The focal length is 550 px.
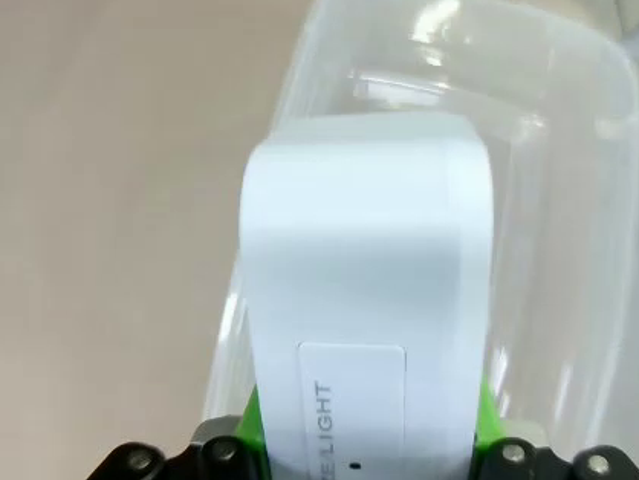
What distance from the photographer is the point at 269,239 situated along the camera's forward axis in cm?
9.1

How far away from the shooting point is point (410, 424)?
0.102 m

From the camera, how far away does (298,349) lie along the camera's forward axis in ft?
0.323

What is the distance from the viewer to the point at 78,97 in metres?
0.397

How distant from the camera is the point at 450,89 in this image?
397 millimetres

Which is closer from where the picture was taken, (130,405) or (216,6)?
(130,405)

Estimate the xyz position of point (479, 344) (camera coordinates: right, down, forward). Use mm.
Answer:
(29, 19, 96)

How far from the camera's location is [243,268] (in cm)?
9.5

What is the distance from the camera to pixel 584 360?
29.0cm

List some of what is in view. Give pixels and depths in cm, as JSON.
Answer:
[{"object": "bare white clock", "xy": [366, 289], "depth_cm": 9.2}]

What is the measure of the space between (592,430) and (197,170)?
1.015 ft

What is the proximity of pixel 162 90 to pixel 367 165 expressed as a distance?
1.138 ft

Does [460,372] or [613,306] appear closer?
[460,372]

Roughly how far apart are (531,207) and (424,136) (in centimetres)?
32.4

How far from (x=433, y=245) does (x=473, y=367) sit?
26 mm

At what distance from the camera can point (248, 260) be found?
9.4 centimetres

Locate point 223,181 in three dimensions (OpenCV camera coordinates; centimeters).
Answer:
(-6.8, -4.2, 38.9)

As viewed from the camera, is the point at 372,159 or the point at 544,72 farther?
the point at 544,72
